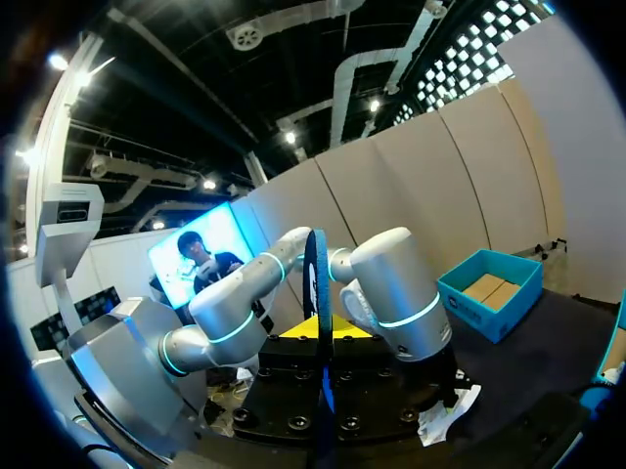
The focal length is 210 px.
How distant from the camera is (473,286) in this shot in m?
0.759

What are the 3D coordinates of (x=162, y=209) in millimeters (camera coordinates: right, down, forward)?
(-4768, -891, 4543)

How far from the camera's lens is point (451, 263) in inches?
76.80

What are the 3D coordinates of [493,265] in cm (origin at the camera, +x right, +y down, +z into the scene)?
(75.9, 11.5, 70.8)

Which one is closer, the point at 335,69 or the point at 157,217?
the point at 335,69

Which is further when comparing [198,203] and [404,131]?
[198,203]

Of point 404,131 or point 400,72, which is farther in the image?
point 400,72

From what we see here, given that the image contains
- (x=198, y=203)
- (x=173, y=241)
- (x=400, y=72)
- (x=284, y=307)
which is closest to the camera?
(x=173, y=241)

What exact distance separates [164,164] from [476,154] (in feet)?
19.526

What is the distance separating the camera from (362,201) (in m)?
1.947

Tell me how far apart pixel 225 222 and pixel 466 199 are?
2.365 metres

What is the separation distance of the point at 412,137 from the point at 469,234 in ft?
3.896

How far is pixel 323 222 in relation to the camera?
1.983 meters

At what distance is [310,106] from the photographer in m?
4.382

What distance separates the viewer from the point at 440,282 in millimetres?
741

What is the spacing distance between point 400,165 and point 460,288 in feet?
4.796

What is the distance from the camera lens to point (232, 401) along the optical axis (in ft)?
5.263

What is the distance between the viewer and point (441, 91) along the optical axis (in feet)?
11.096

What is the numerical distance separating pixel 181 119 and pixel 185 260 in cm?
339.3

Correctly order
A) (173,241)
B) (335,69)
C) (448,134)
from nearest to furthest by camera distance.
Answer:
(173,241) < (448,134) < (335,69)

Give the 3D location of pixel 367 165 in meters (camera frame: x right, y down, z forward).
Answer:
(0.399, -0.737, 1.913)

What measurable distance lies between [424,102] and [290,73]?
3.387 metres

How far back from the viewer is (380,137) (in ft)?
6.096
